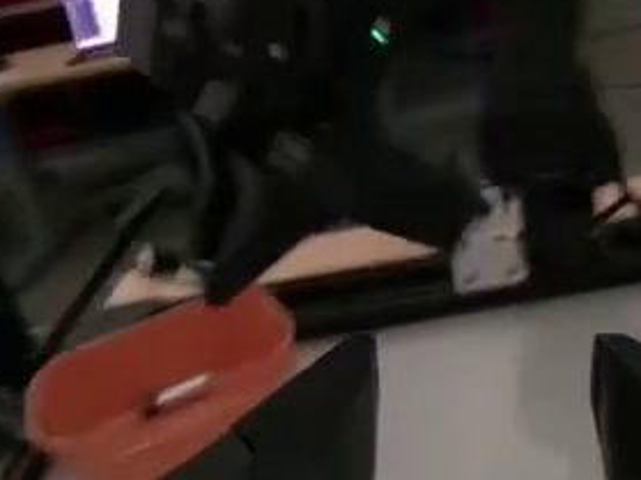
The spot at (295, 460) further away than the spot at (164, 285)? No.
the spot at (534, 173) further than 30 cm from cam Yes.
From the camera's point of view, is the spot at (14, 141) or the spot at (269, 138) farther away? The spot at (14, 141).
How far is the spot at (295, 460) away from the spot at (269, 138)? 23.0 cm.
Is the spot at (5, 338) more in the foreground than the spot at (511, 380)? No.
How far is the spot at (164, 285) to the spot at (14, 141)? 281.3 cm.
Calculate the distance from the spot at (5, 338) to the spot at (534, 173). 215.3 cm.
